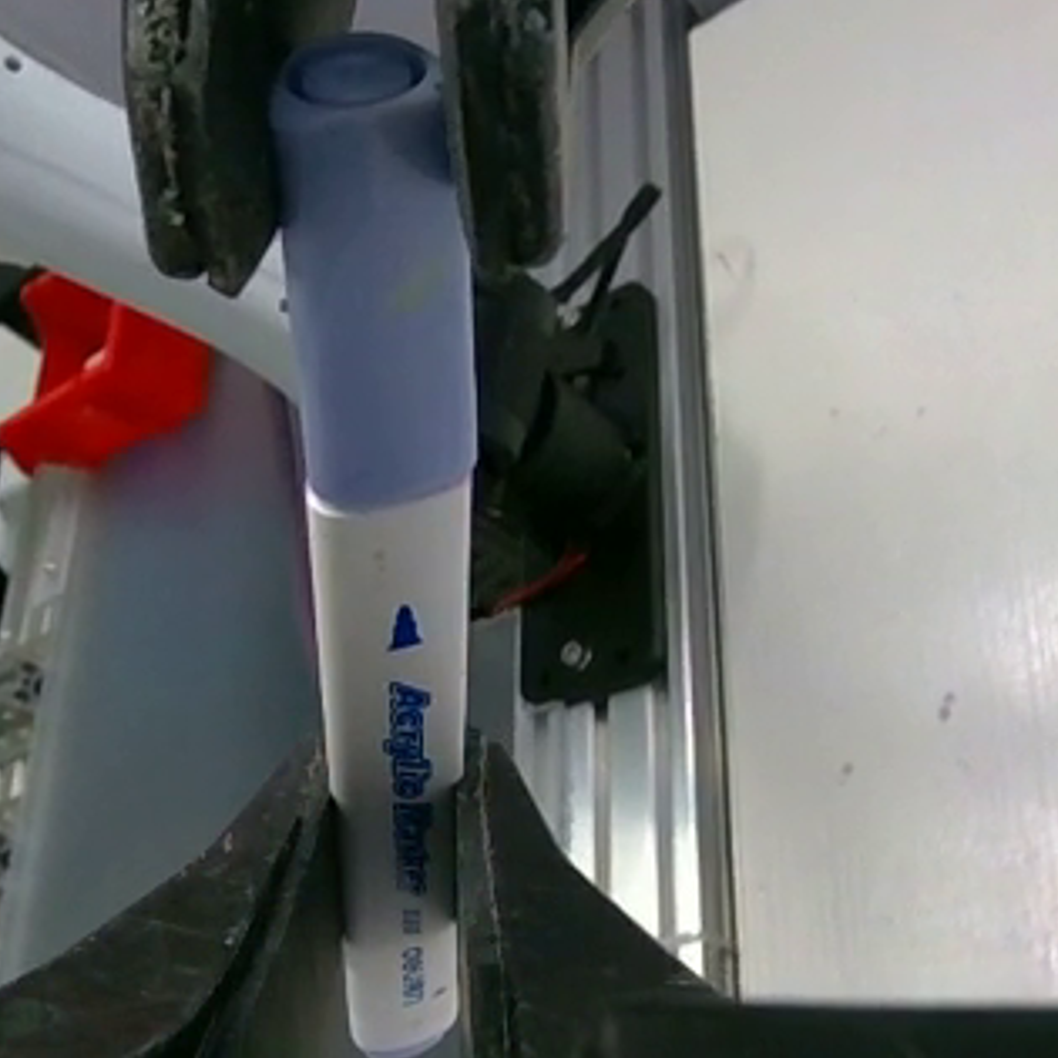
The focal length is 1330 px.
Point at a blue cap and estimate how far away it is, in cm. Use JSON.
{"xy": [374, 246], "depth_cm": 8.4}
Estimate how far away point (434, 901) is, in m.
0.135
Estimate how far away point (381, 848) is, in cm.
12.9
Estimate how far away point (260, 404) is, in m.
0.821
